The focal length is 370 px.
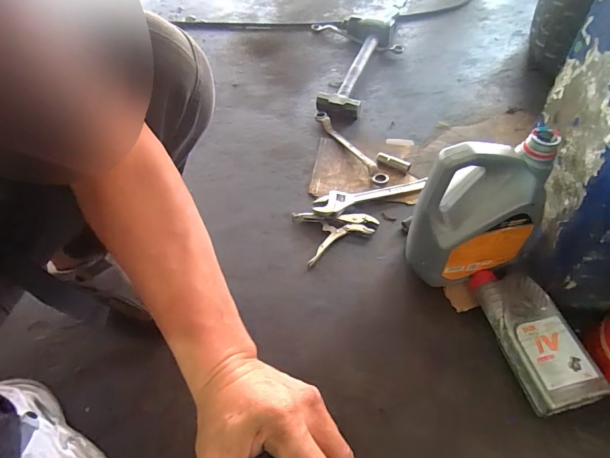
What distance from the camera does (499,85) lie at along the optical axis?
104.3cm

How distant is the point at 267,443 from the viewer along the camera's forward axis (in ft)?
0.838

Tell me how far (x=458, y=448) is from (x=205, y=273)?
441 mm

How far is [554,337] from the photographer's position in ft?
1.785

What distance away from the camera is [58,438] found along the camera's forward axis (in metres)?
0.539

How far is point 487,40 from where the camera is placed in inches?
45.47

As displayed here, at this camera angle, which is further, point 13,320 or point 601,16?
point 13,320

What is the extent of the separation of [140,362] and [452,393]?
1.663ft

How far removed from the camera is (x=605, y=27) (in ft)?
1.559

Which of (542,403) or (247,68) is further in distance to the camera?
(247,68)

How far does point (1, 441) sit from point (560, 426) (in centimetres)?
71.6

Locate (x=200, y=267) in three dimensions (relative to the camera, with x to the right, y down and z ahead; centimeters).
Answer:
(-8.9, 3.3, 33.0)

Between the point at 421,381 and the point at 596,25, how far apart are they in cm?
57.4

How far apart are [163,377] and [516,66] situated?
1.238 metres

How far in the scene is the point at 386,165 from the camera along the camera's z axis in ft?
2.803

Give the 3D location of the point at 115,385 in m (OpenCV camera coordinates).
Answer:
(-0.303, 0.251, 0.629)

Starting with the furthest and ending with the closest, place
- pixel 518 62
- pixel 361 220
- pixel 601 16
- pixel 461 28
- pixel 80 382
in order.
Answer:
pixel 461 28, pixel 518 62, pixel 361 220, pixel 80 382, pixel 601 16

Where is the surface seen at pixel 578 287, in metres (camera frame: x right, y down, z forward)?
(0.429, 0.092, 0.556)

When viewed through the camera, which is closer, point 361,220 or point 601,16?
point 601,16

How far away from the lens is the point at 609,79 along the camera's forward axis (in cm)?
46.4

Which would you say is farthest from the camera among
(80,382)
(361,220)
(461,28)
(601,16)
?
(461,28)

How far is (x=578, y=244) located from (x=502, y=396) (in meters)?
0.252

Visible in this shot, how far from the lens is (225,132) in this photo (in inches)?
40.24
